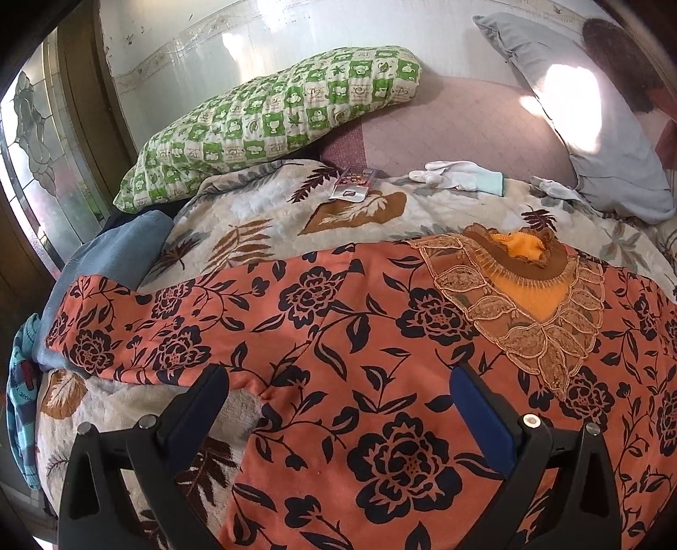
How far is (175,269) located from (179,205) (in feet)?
0.597

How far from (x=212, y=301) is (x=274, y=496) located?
0.674 ft

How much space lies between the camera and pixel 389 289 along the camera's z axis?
9.17 inches

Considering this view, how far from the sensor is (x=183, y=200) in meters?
0.435

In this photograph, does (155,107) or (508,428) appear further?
(155,107)

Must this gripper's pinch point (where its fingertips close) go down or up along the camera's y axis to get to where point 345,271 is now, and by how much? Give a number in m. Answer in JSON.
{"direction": "up", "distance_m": 0.054}

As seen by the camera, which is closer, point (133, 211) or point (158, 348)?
point (158, 348)

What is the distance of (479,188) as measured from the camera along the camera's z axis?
14.52 inches

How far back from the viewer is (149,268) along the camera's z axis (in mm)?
341

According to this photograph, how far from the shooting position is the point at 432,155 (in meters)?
0.404

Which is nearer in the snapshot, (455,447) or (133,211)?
(455,447)

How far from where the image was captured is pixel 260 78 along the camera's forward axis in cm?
40.0

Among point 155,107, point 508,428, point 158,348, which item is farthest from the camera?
point 155,107

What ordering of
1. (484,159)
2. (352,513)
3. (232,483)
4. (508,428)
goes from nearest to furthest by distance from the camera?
(508,428) → (352,513) → (232,483) → (484,159)

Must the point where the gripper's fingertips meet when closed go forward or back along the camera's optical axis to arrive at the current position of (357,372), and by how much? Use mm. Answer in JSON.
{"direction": "forward", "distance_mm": 55}

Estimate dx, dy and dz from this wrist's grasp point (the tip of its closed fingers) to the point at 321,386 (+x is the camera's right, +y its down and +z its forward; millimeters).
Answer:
(-11, 34, 48)

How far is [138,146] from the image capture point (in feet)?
2.299

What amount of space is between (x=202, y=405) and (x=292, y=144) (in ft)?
1.413

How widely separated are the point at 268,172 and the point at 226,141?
0.346 feet

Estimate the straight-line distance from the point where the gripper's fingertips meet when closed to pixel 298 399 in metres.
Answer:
0.069

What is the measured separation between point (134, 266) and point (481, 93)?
2.293 feet

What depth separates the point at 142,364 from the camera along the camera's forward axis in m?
0.204

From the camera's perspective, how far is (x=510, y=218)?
30.3 cm

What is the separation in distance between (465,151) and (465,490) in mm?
491

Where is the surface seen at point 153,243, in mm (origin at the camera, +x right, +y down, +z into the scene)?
(-311, -80, 352)

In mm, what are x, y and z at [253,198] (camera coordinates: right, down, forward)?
(-148, -163, 420)

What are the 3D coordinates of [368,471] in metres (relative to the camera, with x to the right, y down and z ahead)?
(0.019, 0.112, 0.131)
